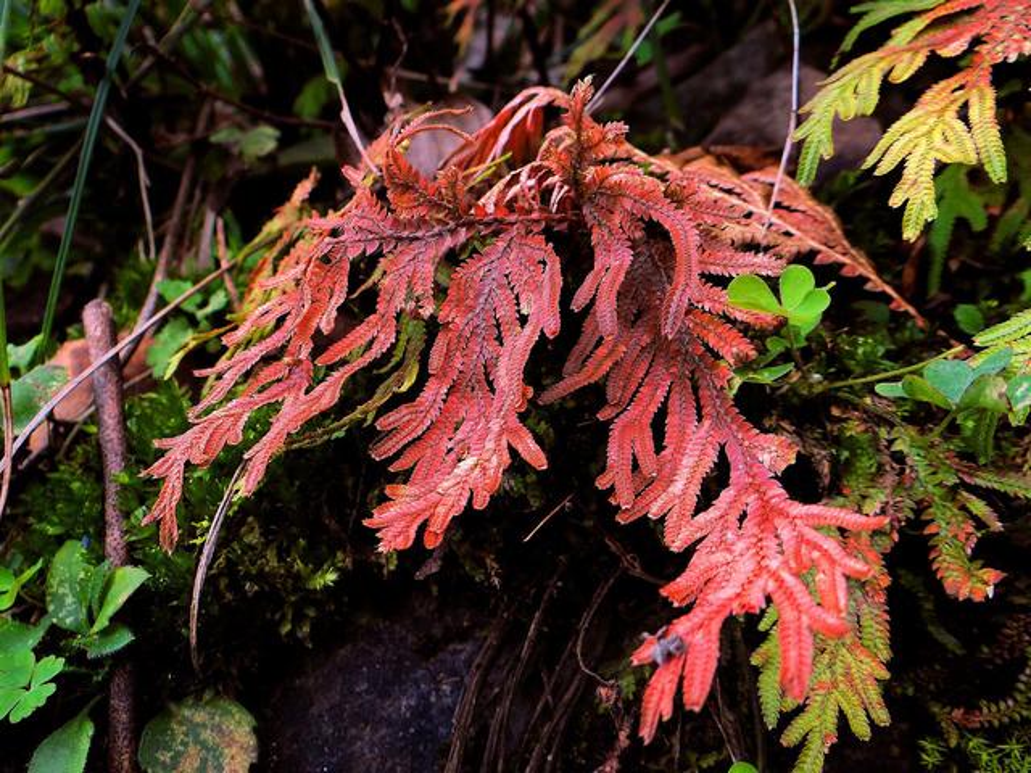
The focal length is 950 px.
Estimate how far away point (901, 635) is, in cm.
17.8
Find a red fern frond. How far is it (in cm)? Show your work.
Position in the image: (496, 342)
Edge pixels: (297, 239), (877, 522)
Apparent size = √((877 − 297)² + (522 − 239)²) = 645 px
True size ≈ 11.5 cm
Distance = focal length × true size ÷ apparent size = 950 × 11.5 ÷ 645 = 16.9 cm
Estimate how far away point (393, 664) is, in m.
0.189
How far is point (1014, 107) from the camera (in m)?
0.212
